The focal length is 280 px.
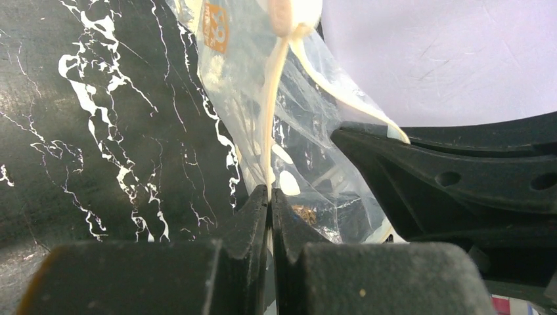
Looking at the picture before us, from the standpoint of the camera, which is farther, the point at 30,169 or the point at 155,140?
the point at 155,140

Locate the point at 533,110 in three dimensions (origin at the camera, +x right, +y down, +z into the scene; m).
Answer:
(0.483, -0.093, 0.521)

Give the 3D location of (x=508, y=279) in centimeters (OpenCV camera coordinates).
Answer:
(9.3, 4.7, 11.1)

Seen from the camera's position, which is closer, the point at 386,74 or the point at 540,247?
the point at 540,247

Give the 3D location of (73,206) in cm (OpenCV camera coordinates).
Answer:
(-16.3, 3.8, 22.9)

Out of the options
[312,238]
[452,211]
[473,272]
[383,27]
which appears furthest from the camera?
[383,27]

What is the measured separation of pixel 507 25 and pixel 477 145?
0.561m

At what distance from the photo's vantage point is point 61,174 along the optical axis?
0.223 m

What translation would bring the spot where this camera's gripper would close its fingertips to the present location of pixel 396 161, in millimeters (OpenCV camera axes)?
(65, -17, -5)

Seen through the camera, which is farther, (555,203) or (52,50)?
(52,50)

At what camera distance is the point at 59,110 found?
0.738 feet

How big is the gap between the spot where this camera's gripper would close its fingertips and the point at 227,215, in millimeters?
230

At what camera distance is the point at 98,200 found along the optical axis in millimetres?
244

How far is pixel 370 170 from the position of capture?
170 mm

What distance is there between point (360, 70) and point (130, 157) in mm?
569

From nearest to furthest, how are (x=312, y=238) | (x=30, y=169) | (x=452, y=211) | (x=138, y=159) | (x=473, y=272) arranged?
(x=473, y=272) < (x=312, y=238) < (x=452, y=211) < (x=30, y=169) < (x=138, y=159)

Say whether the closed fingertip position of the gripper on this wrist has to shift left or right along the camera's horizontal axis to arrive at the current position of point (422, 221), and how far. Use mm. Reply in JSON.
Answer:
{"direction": "right", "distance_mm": 83}

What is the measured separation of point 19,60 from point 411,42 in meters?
0.641

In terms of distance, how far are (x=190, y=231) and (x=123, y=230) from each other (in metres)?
0.076

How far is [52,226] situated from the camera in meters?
0.216

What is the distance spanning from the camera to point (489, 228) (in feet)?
0.362

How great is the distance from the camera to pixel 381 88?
2.157 feet

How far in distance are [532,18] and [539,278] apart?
597 millimetres

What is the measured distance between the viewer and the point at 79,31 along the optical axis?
239mm

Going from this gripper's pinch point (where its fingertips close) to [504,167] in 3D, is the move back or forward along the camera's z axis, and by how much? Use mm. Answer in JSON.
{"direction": "back", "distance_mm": 44}

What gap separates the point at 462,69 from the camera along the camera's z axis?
1.842 feet

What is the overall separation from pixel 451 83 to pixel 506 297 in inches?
22.51
